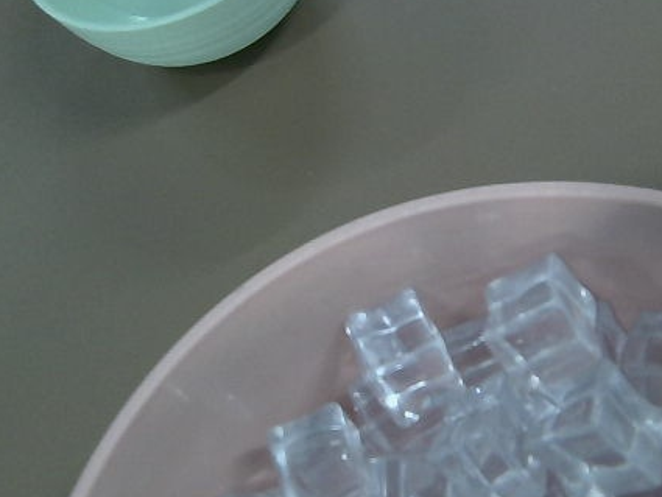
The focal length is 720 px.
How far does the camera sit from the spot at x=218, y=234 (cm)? 29.6
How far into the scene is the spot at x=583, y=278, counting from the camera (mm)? 171
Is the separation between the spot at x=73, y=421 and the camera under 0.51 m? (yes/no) yes
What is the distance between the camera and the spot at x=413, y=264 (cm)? 17.4
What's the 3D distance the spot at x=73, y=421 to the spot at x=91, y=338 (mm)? 32
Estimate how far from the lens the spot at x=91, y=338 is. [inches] 11.5
